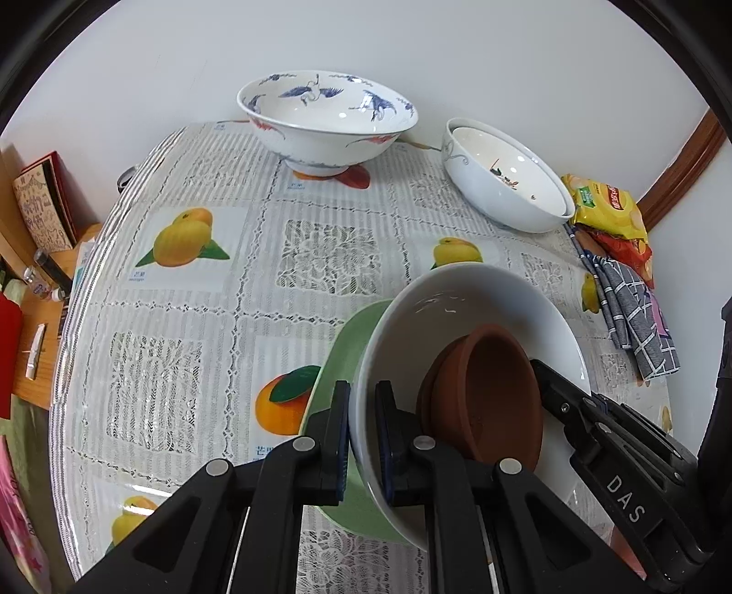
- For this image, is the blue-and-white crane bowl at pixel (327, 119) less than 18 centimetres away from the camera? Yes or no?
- No.
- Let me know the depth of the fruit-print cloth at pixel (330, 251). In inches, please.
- 8.9 inches.
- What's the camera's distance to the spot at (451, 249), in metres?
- 0.251 metres.
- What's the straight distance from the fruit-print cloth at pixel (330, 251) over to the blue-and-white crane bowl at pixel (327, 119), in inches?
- 8.0 inches.
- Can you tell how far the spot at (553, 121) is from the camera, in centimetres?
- 29.6 centimetres.
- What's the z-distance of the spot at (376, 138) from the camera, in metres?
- 0.199 metres.
